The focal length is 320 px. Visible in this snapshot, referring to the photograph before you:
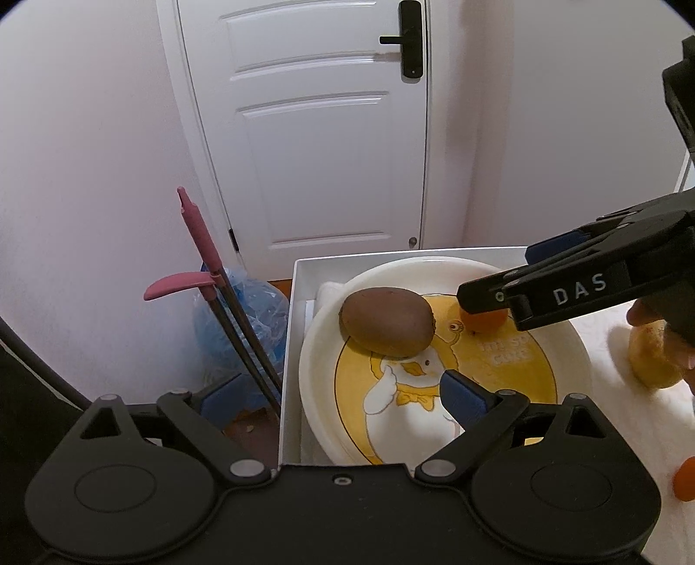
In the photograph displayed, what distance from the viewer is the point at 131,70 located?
0.553 m

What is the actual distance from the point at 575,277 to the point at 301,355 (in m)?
0.157

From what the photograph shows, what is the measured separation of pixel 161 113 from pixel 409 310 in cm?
98.1

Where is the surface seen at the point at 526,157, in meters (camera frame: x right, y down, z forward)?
(0.503, -0.394, 0.722)

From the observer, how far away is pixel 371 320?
0.703 feet

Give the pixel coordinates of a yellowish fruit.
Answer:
(652,357)

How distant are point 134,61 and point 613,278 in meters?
1.027

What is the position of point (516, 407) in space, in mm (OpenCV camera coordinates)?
(53, 32, 84)

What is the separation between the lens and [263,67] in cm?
79.9

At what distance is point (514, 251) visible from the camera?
26.6 centimetres

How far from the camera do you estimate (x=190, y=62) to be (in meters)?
0.745

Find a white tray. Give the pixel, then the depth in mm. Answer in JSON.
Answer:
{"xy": [296, 348], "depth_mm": 209}

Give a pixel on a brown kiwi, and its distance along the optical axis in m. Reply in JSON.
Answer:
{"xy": [387, 324], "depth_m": 0.211}

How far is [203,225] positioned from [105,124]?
1.709 ft

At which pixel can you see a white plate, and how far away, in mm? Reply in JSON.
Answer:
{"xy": [574, 343], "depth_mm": 192}

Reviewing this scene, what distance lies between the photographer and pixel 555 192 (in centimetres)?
62.9

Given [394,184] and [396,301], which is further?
[394,184]

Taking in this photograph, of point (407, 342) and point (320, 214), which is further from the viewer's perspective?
point (320, 214)

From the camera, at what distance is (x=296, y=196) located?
1149 millimetres

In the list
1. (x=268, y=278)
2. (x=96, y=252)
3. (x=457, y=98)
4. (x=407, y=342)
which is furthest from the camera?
(x=268, y=278)

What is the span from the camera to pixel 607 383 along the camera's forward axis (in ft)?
0.645

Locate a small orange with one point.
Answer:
(484, 320)
